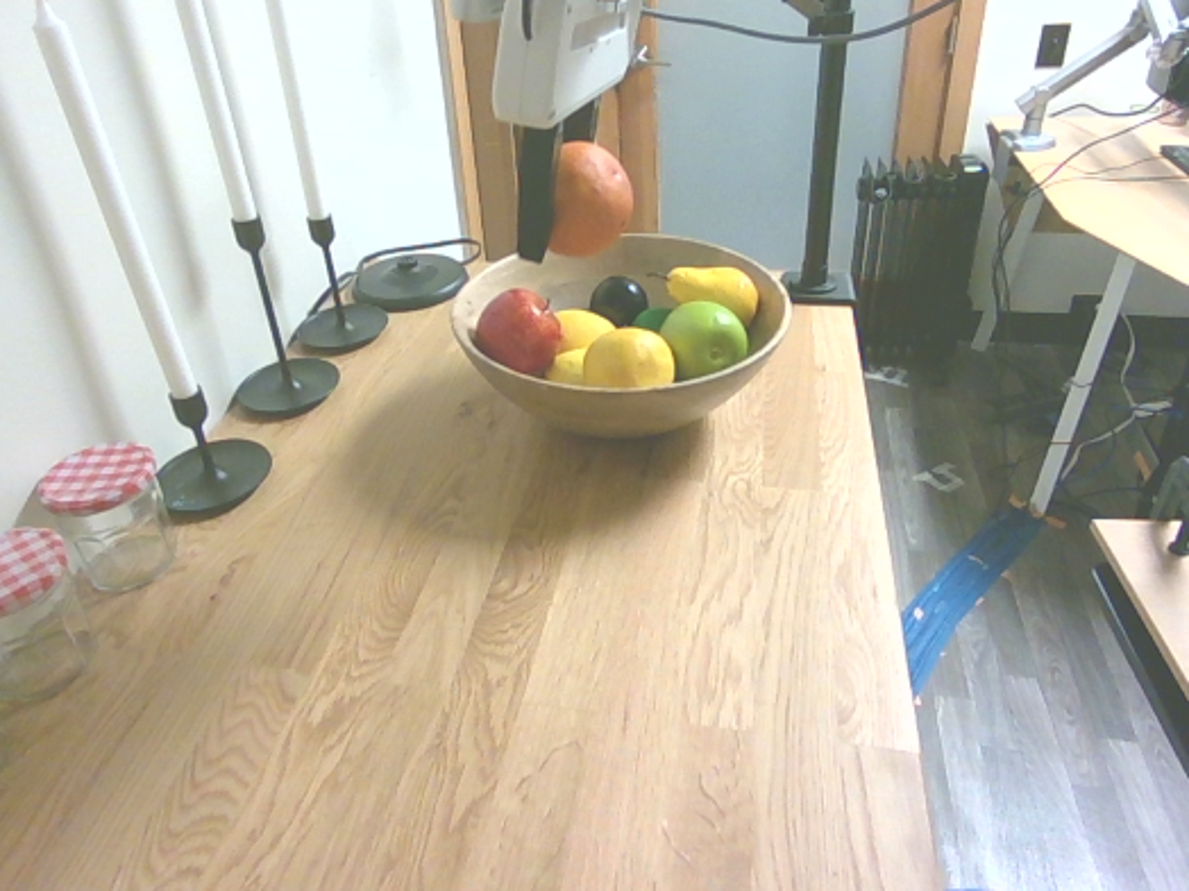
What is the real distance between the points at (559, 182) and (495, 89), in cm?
9.1
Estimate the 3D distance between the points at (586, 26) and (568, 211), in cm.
15.1
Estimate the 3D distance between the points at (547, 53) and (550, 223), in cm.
12.4
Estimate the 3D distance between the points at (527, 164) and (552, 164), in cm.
1.6
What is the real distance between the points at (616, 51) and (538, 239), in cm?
13.9
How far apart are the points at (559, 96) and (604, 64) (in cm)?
10.5
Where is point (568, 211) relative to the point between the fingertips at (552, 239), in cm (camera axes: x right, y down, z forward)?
1.1, -2.2, 2.2
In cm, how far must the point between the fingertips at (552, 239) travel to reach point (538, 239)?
4.4
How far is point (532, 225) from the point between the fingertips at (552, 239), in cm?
4.9
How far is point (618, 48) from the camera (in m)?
0.60
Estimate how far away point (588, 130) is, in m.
0.60
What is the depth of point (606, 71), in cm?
57.7
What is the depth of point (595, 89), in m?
0.56
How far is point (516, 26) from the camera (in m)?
0.46
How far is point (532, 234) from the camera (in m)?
0.57
